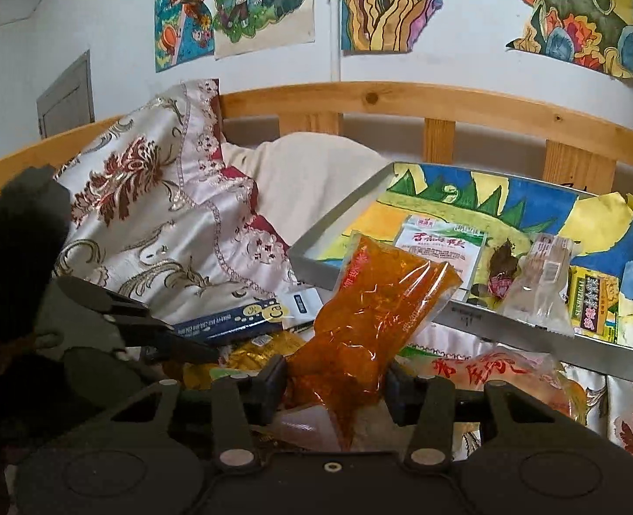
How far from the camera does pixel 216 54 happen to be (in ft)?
2.04

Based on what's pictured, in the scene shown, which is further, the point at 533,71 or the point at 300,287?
the point at 533,71

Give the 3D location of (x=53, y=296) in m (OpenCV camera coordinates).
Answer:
(-0.147, 0.017, 0.137)

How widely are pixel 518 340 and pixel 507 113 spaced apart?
13.25 inches

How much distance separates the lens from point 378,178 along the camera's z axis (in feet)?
1.46

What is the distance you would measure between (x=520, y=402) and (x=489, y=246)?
0.28m

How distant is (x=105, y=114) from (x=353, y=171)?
1.02 metres

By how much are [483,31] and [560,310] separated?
1.513ft

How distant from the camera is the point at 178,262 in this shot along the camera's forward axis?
1.043 ft

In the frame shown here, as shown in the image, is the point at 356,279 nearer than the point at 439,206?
Yes

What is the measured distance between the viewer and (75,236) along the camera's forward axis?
28.1cm

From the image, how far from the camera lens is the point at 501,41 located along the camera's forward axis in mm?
372

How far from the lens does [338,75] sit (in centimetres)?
53.2

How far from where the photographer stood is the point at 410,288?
0.440ft

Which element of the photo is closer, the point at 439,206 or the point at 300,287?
the point at 300,287

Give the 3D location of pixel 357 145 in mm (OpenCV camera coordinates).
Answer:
(62, -177, 492)

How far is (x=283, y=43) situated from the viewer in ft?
1.79

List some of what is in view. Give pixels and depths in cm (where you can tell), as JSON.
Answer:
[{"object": "grey tray", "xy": [311, 263], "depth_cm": 31.5}, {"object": "wall", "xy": [278, 69], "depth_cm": 57.7}, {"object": "orange translucent snack pouch", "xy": [364, 315], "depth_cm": 13.7}, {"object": "wooden bed rail", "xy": [416, 101], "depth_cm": 43.1}, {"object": "pink-lettered packet", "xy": [495, 371]}]
